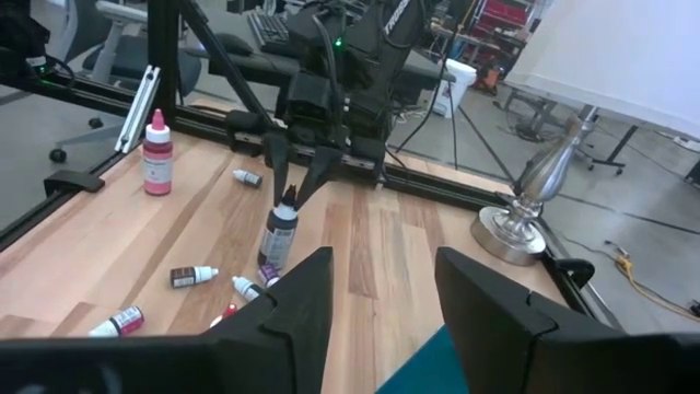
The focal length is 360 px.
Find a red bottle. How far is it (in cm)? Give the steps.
Position in the image: (156, 142)
Edges: (157, 109), (157, 195)
Size in pixels = 195 - 109 = 86 px
Actual size ≈ 11.7 cm
Depth = focal length × actual size / size in pixels = 360 × 11.7 / 86 = 49.0 cm
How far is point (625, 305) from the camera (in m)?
2.12
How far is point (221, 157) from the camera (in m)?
0.62
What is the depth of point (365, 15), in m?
0.46
